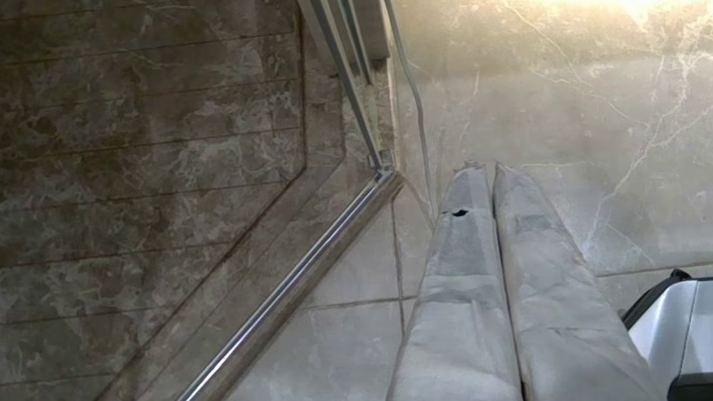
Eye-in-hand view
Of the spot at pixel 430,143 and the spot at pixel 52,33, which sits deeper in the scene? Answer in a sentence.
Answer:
The spot at pixel 52,33 is further.
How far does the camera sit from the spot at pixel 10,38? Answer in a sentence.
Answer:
It's about 38.6 inches away.
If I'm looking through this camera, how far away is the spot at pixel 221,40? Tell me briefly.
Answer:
Depth: 36.5 inches.
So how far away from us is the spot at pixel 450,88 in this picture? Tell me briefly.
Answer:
33.8 inches or so.
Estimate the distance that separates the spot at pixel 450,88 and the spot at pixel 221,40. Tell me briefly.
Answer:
About 14.2 inches, straight-line.
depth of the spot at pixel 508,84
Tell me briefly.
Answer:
Approximately 33.4 inches.
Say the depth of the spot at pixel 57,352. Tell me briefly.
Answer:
Roughly 32.2 inches from the viewpoint.
